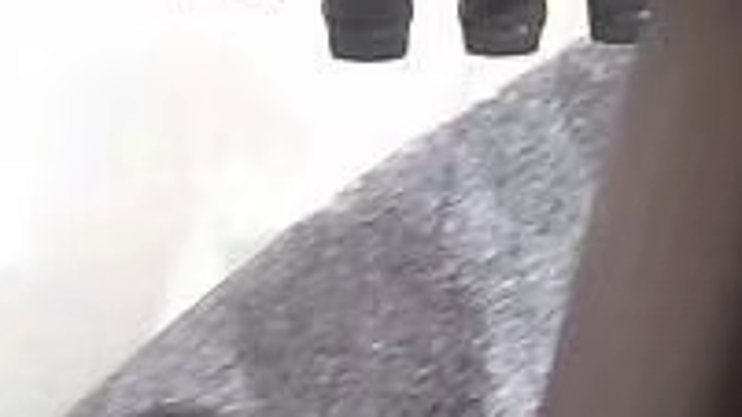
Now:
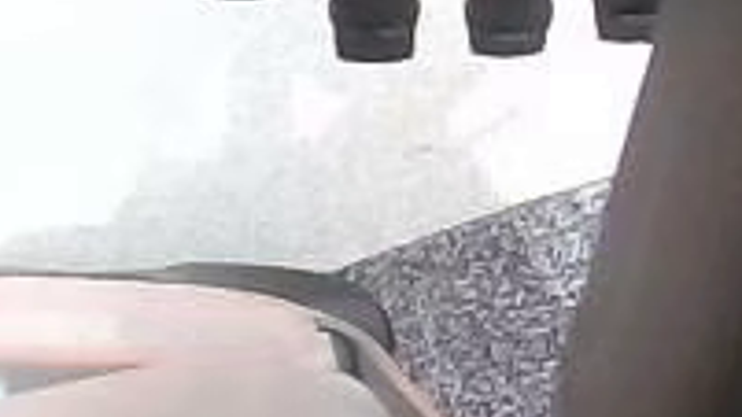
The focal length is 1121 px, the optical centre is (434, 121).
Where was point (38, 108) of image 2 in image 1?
out of view
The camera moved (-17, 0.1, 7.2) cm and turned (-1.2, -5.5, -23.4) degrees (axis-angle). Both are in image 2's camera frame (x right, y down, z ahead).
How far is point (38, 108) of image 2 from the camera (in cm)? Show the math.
In image 1: out of view, so can't triangulate
Estimated depth: about 52.3 cm
